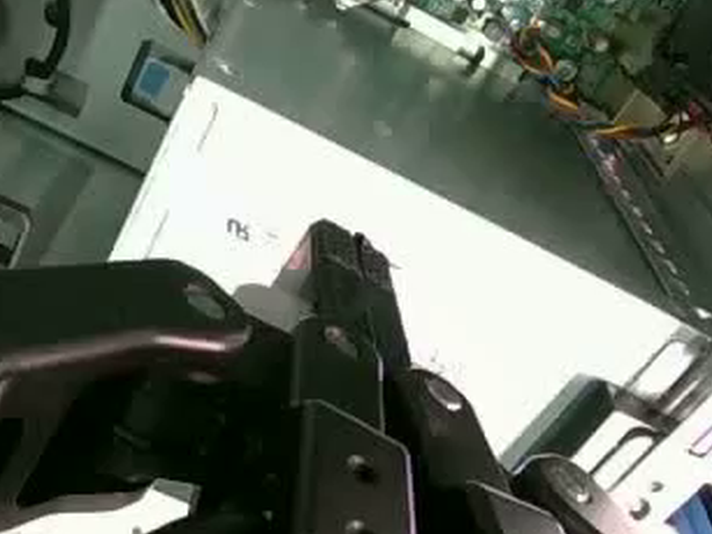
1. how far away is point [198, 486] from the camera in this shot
about 11.0 centimeters
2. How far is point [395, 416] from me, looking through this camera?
about 12.4 centimeters
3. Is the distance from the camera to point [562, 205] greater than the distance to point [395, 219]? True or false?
true
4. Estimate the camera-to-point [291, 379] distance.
about 11.3 centimeters
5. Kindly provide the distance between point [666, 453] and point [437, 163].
about 9.0 centimeters
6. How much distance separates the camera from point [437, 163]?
about 22.8 centimeters
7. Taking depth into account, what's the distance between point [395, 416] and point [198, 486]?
about 2.9 centimeters
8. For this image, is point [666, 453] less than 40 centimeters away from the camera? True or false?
true
